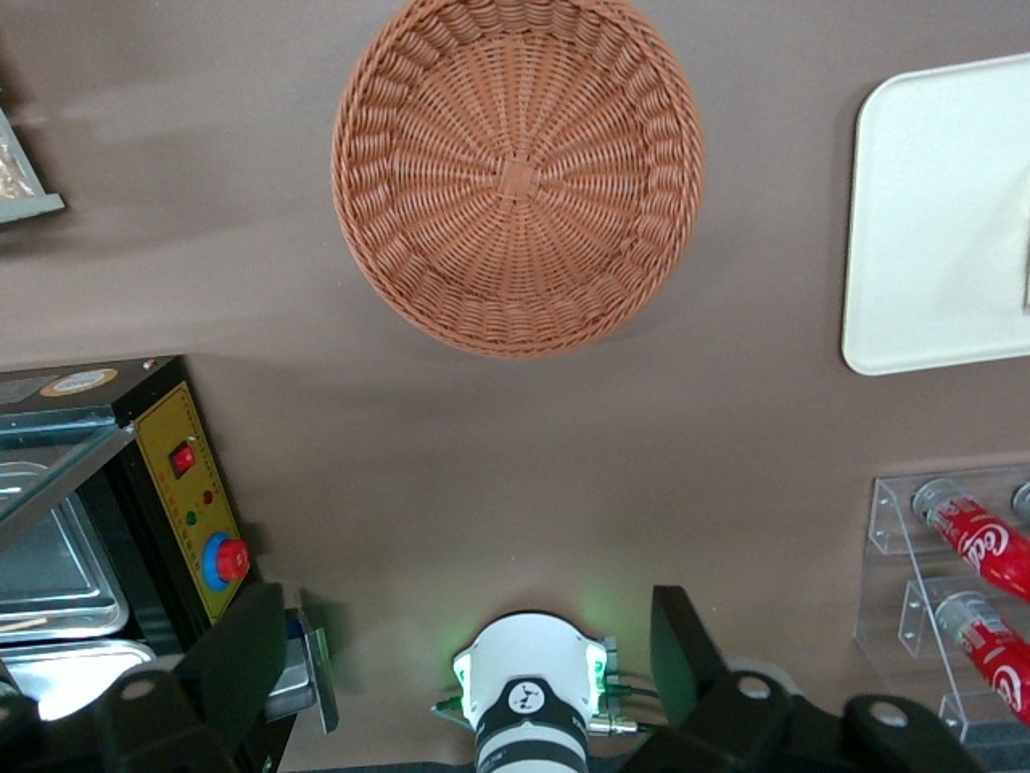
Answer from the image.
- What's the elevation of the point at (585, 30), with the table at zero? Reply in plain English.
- It's 1.3 inches up.
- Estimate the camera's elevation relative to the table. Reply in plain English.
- The camera is at 22.5 inches.
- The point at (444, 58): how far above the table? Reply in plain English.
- Its height is 0.6 inches.
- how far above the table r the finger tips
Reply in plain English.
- I'd estimate 17.6 inches.
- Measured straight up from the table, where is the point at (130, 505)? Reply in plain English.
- Its height is 5.3 inches.
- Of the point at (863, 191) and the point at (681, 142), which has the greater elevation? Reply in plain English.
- It's the point at (681, 142).
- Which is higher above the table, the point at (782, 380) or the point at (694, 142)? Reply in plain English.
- It's the point at (694, 142).
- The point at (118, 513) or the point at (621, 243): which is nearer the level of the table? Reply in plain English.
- It's the point at (621, 243).
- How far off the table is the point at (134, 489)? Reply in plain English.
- It's 5.2 inches up.
